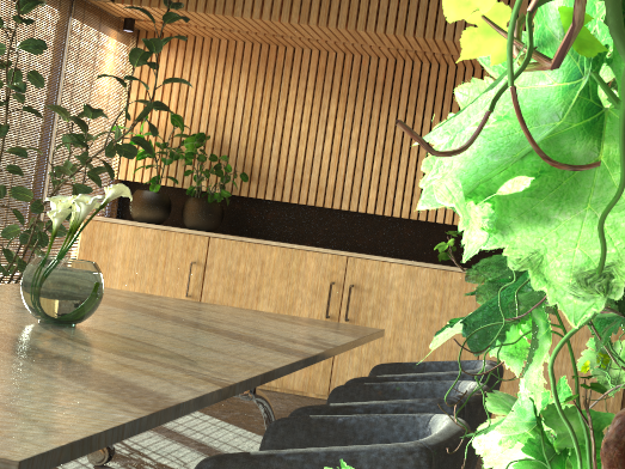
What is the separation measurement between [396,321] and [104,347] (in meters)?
5.61

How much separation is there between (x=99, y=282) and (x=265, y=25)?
5377mm

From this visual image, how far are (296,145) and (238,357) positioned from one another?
20.5 ft

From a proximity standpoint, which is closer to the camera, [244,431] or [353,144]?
[244,431]

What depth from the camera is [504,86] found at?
210mm

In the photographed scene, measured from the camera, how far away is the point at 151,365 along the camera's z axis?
325 cm

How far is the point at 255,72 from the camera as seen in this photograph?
9.93 meters

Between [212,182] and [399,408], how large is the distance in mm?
6682

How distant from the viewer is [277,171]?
10064mm

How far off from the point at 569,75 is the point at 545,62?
1.3 inches

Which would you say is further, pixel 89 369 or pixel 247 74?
pixel 247 74

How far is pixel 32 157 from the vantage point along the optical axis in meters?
8.87

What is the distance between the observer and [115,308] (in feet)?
16.2

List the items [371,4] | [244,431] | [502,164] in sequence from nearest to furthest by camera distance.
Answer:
1. [502,164]
2. [244,431]
3. [371,4]

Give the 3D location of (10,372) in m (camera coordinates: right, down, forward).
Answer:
(-0.77, 0.35, 2.81)

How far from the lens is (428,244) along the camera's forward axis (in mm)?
9714

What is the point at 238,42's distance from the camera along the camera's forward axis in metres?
9.98

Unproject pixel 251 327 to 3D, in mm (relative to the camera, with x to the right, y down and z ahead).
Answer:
(-273, 420, 4865)

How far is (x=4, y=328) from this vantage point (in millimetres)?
3688

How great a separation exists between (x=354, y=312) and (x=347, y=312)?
111mm

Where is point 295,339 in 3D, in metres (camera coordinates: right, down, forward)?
(-0.07, 0.45, 4.58)

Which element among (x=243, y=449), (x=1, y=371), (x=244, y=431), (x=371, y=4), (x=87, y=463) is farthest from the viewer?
(x=371, y=4)

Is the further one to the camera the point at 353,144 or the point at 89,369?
the point at 353,144
